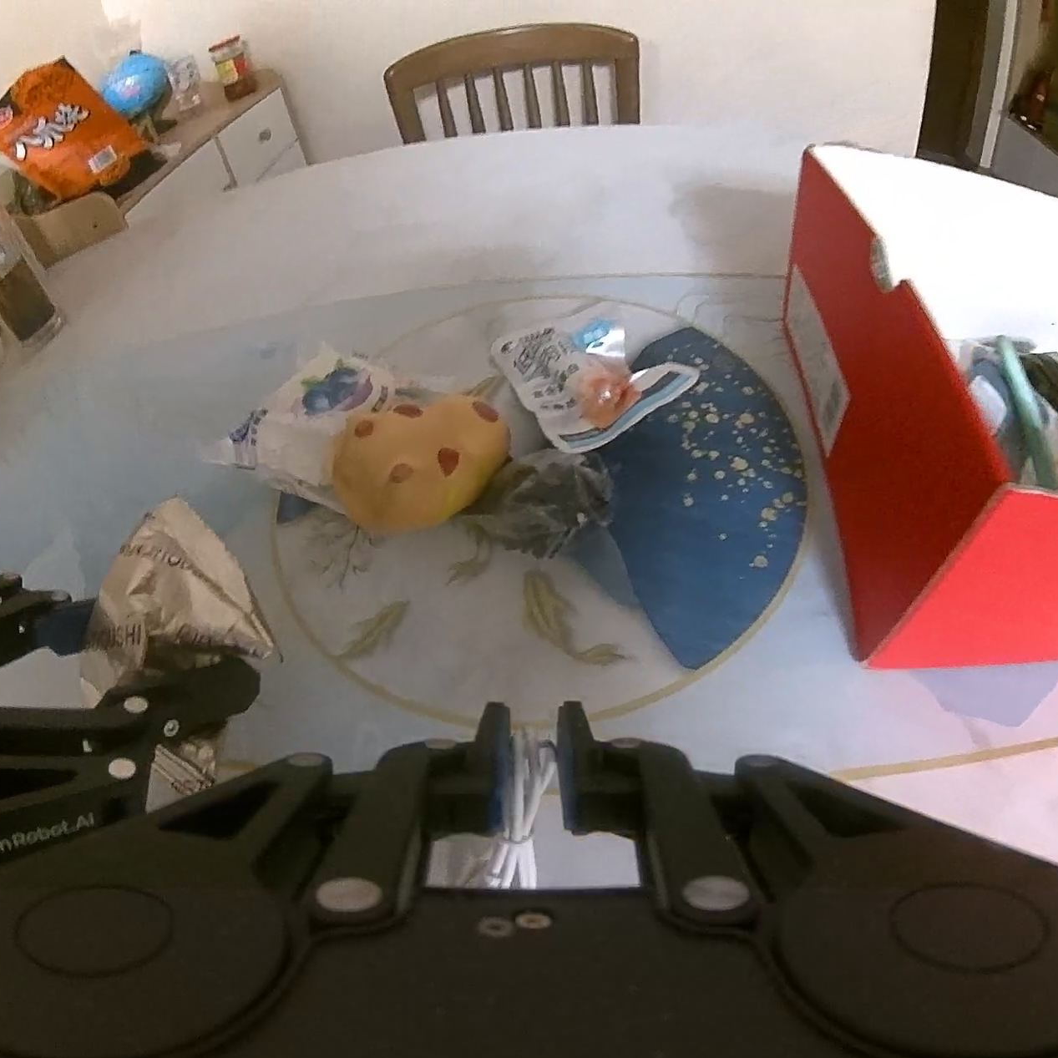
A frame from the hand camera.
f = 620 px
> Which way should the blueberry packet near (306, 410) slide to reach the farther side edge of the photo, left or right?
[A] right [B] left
[A]
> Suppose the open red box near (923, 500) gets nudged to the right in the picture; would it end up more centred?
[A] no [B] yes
[A]
